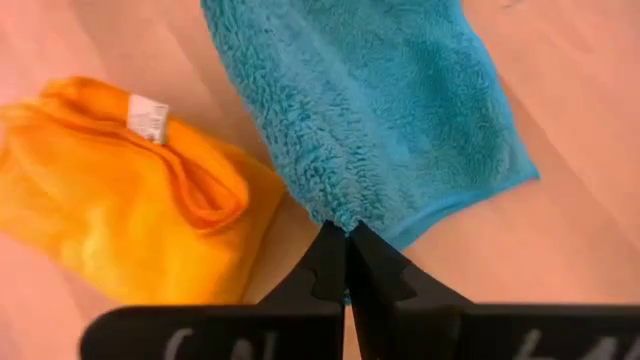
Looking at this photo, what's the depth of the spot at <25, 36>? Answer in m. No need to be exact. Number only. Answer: 0.21
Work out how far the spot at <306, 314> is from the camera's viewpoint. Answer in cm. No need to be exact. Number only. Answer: 3
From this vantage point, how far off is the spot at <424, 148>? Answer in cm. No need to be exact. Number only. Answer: 17
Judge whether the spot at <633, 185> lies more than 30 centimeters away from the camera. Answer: No
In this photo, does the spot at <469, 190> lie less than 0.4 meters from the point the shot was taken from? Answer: Yes
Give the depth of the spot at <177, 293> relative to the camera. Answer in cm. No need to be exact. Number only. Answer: 16
